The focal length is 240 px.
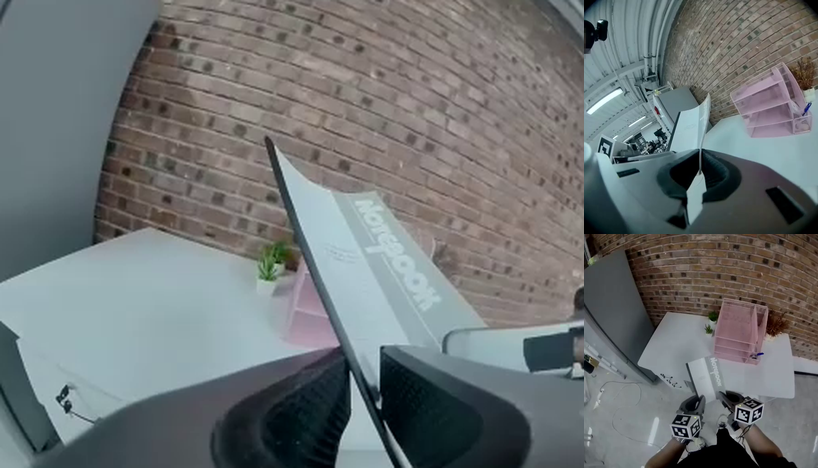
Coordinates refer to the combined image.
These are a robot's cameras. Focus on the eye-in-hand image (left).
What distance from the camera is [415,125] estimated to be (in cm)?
71.9

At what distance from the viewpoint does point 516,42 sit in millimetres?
587

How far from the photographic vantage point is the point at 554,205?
73.4 cm

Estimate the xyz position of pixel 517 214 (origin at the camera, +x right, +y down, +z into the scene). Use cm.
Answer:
(98.3, -8.6, 76.0)

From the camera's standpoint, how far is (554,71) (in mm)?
584

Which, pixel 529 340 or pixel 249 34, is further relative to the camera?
pixel 249 34

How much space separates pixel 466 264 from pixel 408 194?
0.41 metres

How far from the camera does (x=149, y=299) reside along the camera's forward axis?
0.48 meters

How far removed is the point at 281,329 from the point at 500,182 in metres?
0.99

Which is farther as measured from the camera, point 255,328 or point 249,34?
point 249,34

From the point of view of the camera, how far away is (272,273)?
608 millimetres

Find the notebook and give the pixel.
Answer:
[374, 267]

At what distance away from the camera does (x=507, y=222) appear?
77.1cm

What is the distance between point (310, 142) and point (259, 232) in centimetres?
33.8

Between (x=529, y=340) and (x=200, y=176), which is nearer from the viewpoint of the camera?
(x=529, y=340)

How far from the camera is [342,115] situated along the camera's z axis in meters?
0.73

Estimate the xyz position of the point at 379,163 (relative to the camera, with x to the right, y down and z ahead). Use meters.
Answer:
(0.286, -0.242, 0.757)

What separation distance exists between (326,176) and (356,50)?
1.490ft
